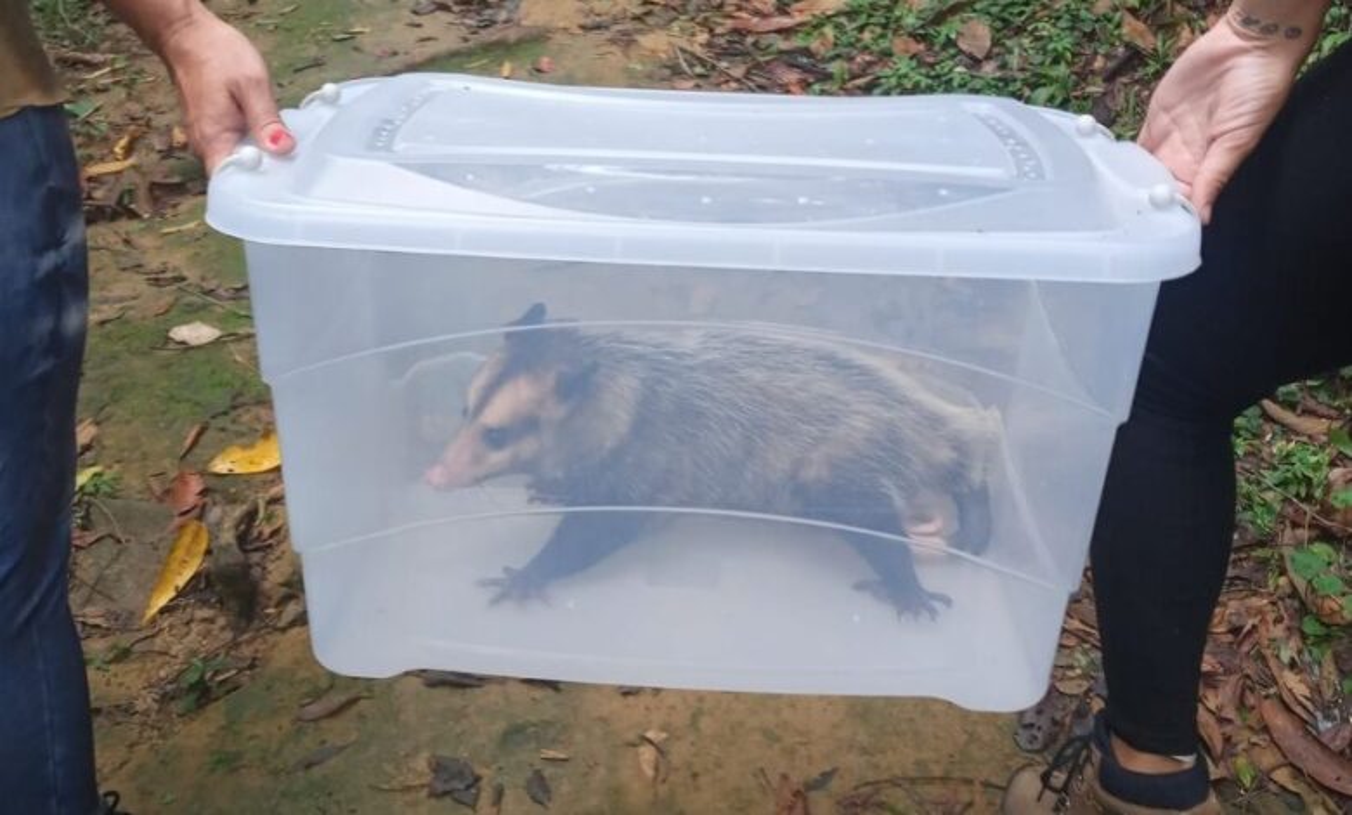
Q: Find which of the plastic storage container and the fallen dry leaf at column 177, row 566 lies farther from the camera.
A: the fallen dry leaf
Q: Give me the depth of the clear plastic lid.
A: 1.14 m
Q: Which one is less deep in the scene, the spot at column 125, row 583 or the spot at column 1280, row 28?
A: the spot at column 1280, row 28
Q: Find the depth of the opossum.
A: 1.22 m
